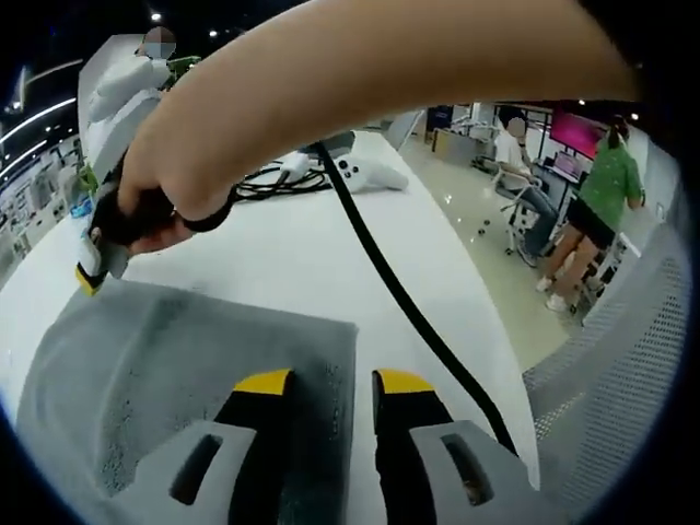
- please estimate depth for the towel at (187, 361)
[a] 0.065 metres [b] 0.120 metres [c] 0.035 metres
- b
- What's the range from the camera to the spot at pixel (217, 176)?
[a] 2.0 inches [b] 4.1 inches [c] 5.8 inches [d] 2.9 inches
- d
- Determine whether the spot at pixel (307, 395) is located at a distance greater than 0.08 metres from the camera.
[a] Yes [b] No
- a
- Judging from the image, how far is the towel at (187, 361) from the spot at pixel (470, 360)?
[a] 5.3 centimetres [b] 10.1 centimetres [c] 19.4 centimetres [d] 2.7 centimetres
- c
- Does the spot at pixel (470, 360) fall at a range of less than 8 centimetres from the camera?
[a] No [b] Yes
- a
